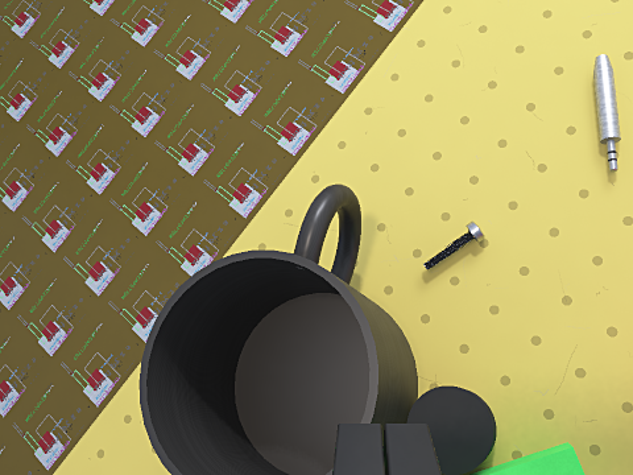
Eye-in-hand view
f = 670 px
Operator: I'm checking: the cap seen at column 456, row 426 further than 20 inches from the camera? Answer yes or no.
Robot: No.
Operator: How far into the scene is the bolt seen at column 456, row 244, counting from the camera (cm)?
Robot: 29.3 centimeters.
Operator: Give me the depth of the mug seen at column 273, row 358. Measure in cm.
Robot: 30.9 centimeters.
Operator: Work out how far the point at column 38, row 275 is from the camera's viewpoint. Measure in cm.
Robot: 139.7 centimeters.
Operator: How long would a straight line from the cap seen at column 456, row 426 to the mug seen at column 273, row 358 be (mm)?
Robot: 92 millimeters.
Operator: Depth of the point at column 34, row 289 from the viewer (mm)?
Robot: 1391 millimeters.
